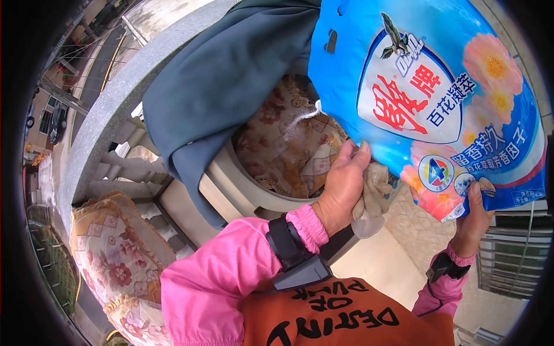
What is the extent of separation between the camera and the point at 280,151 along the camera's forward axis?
734mm

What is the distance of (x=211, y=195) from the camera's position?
25.6 centimetres

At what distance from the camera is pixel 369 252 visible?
141.3 centimetres

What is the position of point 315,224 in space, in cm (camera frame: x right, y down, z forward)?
(3.0, 5.9, 20.0)

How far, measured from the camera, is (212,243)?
0.199 m

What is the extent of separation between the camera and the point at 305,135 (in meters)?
0.785

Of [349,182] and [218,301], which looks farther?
[349,182]

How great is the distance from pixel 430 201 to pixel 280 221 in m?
0.204

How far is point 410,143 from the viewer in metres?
0.187

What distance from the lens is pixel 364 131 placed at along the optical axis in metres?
0.227

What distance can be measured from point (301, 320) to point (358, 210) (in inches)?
6.23

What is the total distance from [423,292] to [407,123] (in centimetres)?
37.9

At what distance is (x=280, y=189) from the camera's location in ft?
1.812

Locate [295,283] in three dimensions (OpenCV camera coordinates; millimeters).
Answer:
(7, 128, 181)

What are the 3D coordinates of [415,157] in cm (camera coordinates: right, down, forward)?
(17.2, -2.3, 19.8)

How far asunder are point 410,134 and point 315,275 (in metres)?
0.197

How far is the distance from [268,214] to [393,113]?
0.244 metres

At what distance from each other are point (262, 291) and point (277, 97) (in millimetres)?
575

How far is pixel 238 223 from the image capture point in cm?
23.6

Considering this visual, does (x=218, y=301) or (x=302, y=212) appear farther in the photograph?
(x=302, y=212)

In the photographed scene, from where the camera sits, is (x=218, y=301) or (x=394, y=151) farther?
(x=394, y=151)
